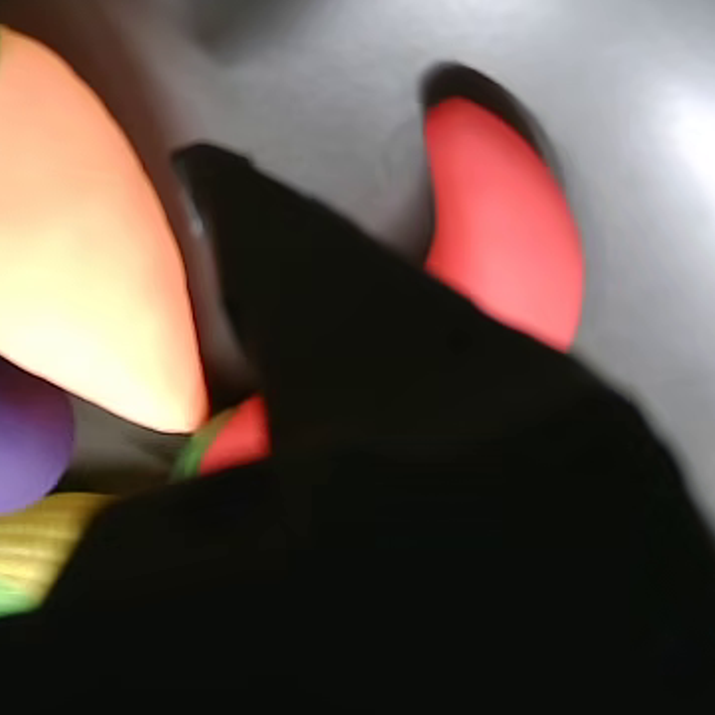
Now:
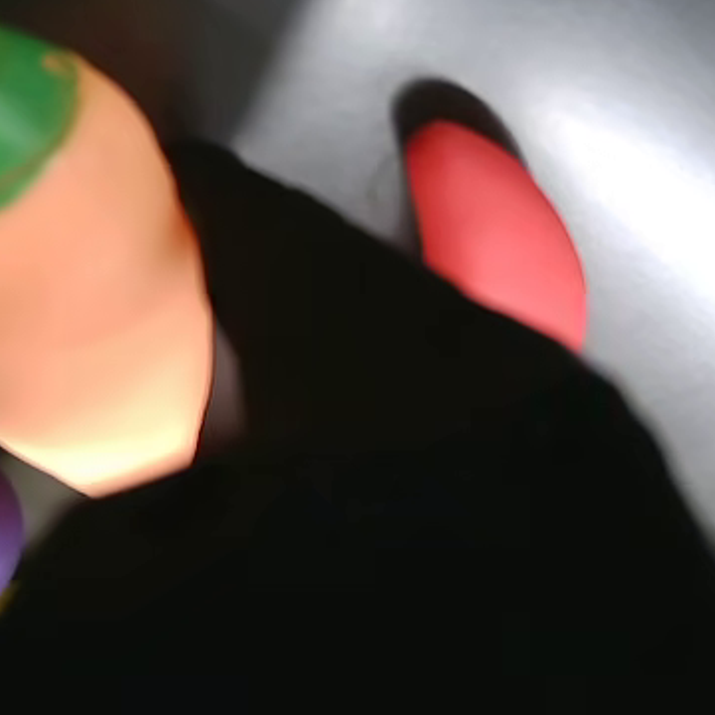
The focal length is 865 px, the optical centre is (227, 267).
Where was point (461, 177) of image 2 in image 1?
[475, 153]
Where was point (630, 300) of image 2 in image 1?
[643, 277]
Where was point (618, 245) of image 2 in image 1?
[629, 224]
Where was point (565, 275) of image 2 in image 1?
[558, 241]
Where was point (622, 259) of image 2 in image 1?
[634, 238]
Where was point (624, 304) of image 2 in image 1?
[637, 280]
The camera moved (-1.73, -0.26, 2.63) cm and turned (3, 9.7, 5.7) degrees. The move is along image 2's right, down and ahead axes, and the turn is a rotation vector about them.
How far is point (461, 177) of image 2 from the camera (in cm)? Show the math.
In image 1: (475, 153)
Lens distortion: too large to triangulate
Estimated depth ≈ 11.3 cm
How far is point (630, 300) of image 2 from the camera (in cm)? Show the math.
In image 1: (643, 277)
Lens distortion: too large to triangulate
Estimated depth ≈ 14.6 cm
